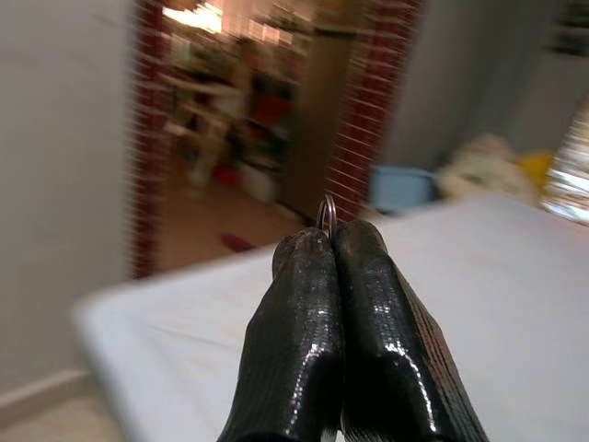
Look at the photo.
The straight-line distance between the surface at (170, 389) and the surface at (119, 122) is 30 inches.
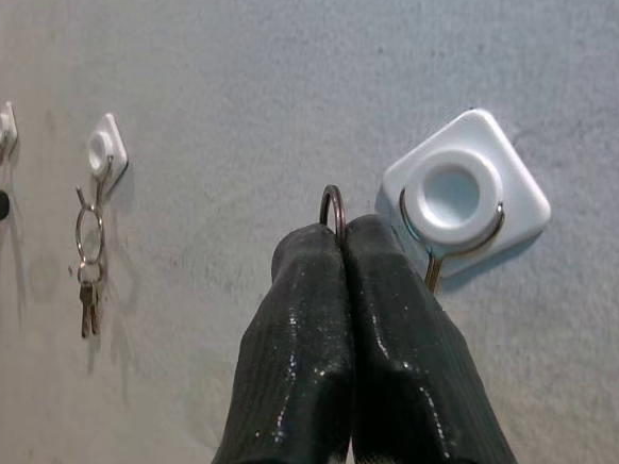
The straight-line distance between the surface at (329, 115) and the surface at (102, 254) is 8 inches.
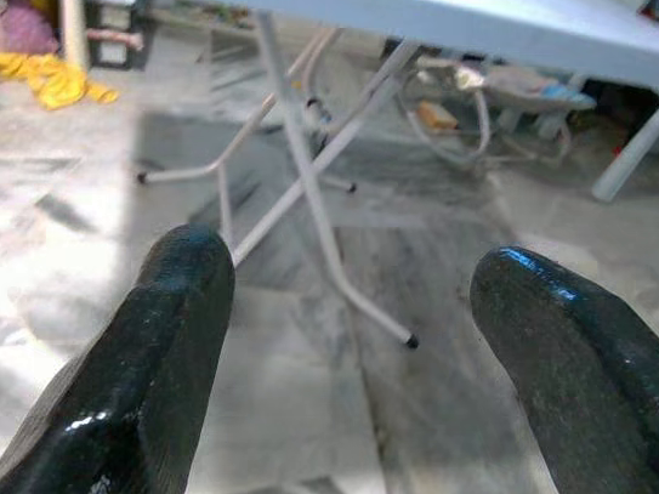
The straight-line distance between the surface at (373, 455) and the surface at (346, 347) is 9 inches.
